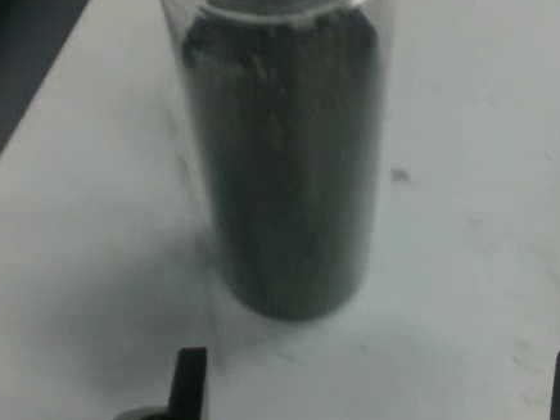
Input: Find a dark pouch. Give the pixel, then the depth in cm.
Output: I'd need a view that shows the dark pouch, and this one doesn't.
Input: The surface at (487,3) from the surface at (505,393), distance? Tell me briefly.
Output: ~21.5 cm
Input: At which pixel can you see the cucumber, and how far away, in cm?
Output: I can't see the cucumber here.
